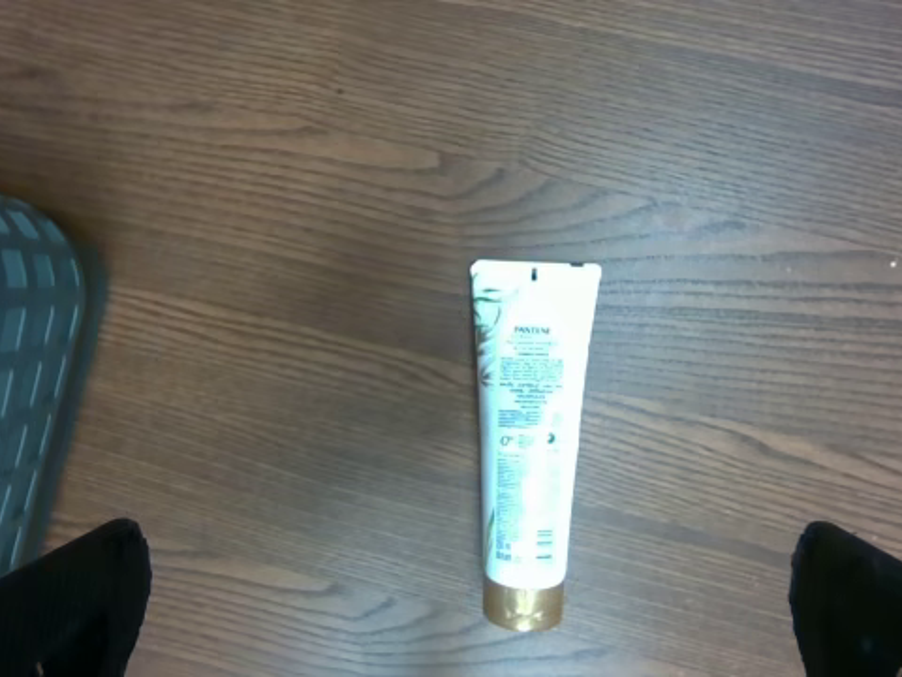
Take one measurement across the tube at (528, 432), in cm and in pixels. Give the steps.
Actual size ≈ 21.6 cm
Endpoints: (521, 631), (535, 264)
Apparent size = sqrt((535 - 521)^2 + (631 - 264)^2) = 367 px
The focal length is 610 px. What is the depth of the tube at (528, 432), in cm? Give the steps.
Distance from the camera = focal length * actual size / apparent size = 610 * 21.6 / 367 = 35.9 cm
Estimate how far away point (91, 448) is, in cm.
41.0
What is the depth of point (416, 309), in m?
0.384
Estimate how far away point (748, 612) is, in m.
0.388
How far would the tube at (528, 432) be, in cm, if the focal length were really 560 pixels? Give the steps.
Distance from the camera = focal length * actual size / apparent size = 560 * 21.6 / 367 = 33.0 cm
